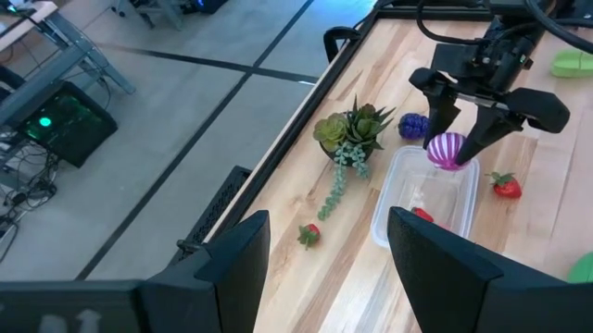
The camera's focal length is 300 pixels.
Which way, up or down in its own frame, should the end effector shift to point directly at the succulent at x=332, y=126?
Down
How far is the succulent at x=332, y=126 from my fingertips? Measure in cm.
About 42.0 cm
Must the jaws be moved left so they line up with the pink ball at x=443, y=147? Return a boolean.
False
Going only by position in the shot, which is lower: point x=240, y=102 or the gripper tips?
The gripper tips
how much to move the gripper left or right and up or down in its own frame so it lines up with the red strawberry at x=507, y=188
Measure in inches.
Right 11.2 in / down 4.5 in
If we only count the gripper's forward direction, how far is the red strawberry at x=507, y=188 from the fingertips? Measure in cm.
About 29.5 cm
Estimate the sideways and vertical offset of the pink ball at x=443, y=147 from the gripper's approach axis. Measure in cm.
Right 17.4 cm / down 4.9 cm
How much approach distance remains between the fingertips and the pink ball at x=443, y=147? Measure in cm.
About 27.6 cm
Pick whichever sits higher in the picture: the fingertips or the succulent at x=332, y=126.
The succulent at x=332, y=126
